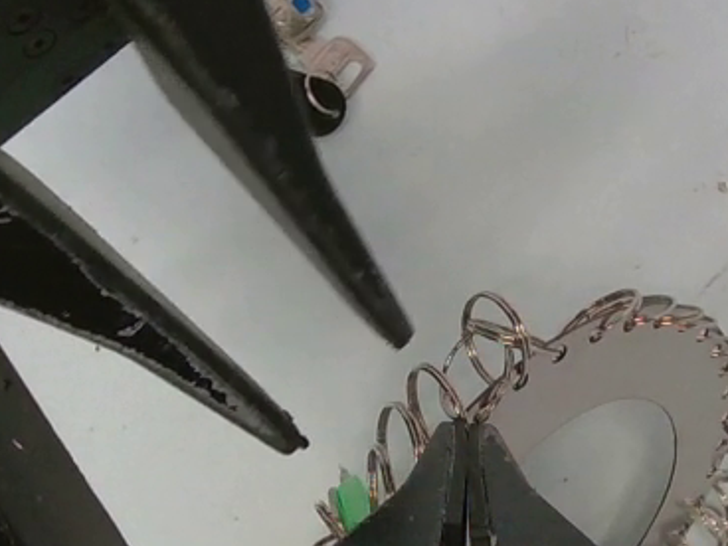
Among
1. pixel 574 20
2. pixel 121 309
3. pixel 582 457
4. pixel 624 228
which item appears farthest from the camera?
pixel 574 20

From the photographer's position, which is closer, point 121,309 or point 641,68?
point 121,309

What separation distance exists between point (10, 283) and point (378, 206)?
0.608 ft

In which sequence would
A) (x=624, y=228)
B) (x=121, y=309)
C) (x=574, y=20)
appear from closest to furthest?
1. (x=121, y=309)
2. (x=624, y=228)
3. (x=574, y=20)

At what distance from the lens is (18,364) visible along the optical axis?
0.928ft

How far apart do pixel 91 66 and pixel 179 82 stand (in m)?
0.054

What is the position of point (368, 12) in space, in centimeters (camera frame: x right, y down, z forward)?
(0.3, -9.8, 30.8)

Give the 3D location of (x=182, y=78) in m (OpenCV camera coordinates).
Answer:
(-0.024, -0.026, 0.113)

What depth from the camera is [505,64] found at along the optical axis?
0.299m

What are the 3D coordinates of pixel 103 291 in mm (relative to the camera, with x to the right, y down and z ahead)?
(-37, 3, 119)

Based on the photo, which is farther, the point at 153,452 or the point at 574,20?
the point at 574,20

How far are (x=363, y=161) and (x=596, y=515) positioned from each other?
0.500ft

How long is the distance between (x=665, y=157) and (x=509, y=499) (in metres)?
0.222

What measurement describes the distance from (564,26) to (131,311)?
23.5cm

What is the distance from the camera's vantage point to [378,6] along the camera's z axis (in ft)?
1.011

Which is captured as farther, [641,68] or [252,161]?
[641,68]

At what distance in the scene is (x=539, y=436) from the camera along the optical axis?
0.577ft

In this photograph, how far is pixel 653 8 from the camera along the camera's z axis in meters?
0.301

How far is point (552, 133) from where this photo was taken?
290 millimetres

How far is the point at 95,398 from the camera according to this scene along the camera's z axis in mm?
277

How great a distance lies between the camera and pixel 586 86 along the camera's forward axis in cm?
29.4

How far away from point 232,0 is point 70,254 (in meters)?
0.041

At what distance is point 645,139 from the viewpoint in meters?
0.287
